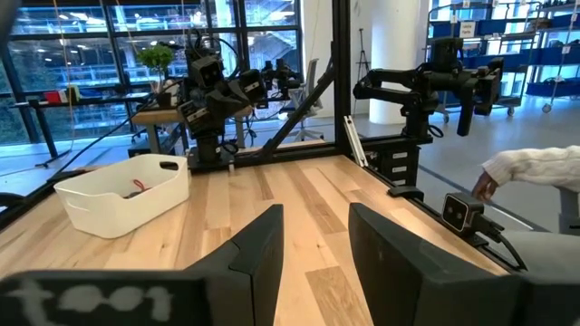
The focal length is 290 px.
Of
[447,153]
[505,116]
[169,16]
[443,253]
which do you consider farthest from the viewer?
[505,116]

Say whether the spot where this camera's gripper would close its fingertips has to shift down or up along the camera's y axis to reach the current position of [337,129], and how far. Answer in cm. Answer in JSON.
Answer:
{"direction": "up", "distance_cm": 11.8}

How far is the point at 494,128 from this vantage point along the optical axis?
4.171 meters

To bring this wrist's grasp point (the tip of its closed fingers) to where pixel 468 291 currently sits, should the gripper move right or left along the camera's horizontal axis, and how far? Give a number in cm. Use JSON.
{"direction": "right", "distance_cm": 1.8}

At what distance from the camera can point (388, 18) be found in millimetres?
3733

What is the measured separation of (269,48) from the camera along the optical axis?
4.389 m

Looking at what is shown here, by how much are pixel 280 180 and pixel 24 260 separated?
45.2cm

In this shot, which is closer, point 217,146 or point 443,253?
point 443,253

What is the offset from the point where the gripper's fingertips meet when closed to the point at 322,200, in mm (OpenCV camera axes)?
(47, 47, 450)

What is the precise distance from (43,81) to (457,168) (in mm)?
5050

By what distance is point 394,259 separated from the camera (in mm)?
71

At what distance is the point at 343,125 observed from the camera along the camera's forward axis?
2.619 ft

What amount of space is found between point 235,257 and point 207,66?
0.581m

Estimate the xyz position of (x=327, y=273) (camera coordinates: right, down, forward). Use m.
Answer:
(0.045, 0.134, 0.367)

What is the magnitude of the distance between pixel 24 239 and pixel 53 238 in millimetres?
51

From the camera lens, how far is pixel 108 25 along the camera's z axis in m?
3.792

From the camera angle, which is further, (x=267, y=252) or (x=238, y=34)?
(x=238, y=34)

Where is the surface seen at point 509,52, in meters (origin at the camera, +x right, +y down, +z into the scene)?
(3.253, -1.701, 4.335)

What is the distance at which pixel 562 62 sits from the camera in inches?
164.70

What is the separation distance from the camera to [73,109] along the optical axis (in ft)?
12.198

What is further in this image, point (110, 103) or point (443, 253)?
point (110, 103)

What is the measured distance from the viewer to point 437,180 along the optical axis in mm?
2664

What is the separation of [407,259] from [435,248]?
0.011 metres

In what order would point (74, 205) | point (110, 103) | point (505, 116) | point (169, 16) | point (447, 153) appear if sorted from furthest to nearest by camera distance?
1. point (505, 116)
2. point (169, 16)
3. point (110, 103)
4. point (447, 153)
5. point (74, 205)

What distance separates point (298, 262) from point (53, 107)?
448.3 cm

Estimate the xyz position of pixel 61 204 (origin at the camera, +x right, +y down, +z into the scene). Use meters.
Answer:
(-0.484, 0.080, 0.609)

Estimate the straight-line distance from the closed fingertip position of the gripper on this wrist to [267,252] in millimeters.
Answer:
42
